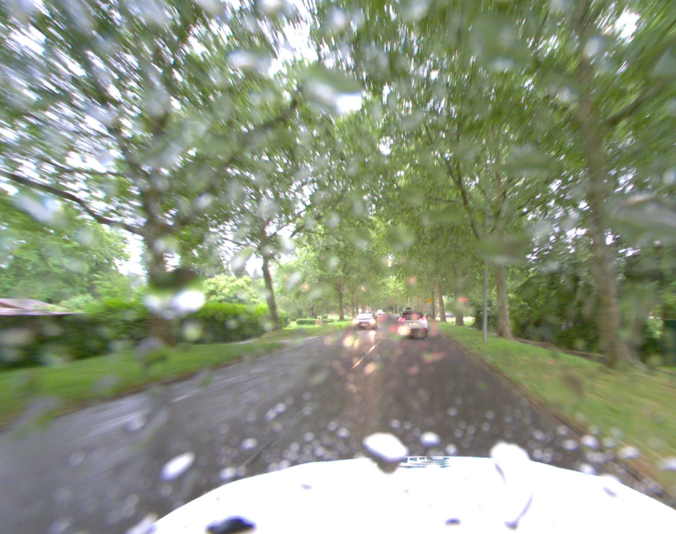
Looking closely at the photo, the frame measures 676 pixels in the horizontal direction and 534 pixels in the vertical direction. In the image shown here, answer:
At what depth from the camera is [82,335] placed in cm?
1925

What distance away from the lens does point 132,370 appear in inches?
390

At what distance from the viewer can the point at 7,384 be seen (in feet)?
26.9

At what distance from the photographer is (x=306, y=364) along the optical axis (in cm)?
1139

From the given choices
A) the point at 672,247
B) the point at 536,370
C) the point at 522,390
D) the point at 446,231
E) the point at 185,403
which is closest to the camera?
the point at 522,390

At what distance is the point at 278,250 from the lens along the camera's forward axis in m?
28.9

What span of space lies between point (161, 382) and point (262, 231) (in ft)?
66.3

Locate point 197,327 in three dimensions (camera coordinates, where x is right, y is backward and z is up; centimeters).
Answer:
(-847, -2632, -386)

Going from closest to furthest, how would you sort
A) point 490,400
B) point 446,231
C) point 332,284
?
point 490,400
point 446,231
point 332,284

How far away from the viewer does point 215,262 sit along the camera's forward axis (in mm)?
33123

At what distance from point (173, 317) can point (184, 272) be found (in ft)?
40.0

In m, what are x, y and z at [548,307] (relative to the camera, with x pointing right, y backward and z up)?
(14.43, -24.55, -2.64)

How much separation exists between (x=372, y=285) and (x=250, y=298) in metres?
30.4

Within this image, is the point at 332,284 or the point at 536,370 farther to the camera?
the point at 332,284

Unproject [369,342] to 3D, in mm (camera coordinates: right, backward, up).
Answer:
(1598, -18769, -3617)

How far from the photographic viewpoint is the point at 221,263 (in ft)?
104

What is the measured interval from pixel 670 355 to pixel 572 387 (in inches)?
493

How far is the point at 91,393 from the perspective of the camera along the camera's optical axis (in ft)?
25.3

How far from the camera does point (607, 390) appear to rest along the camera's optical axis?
564 cm

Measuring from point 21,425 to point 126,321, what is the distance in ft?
65.5

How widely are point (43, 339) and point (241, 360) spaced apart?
969 centimetres

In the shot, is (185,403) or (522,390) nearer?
(522,390)

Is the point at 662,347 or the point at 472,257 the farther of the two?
the point at 472,257
